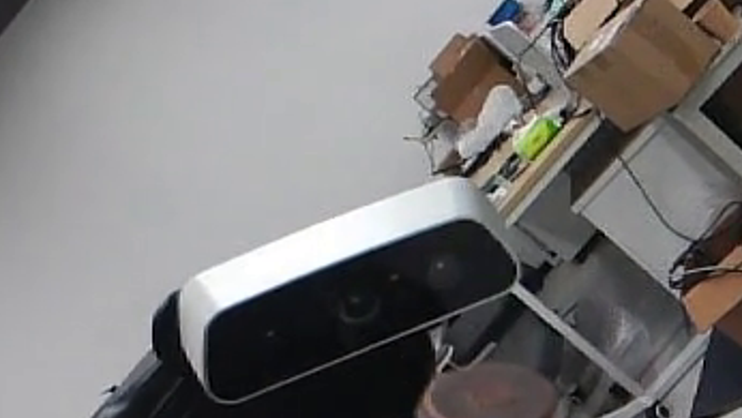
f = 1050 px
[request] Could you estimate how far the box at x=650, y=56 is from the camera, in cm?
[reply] 237.2 cm
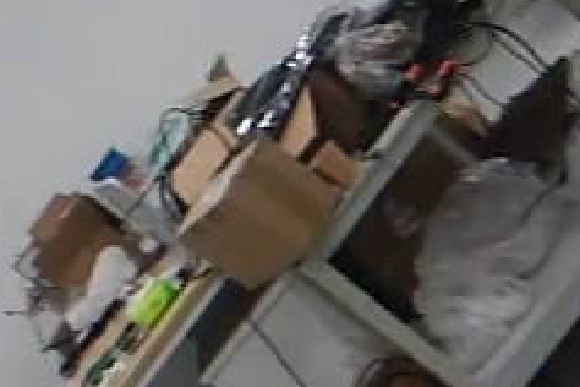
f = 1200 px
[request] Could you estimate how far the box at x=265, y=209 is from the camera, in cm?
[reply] 245.6 cm
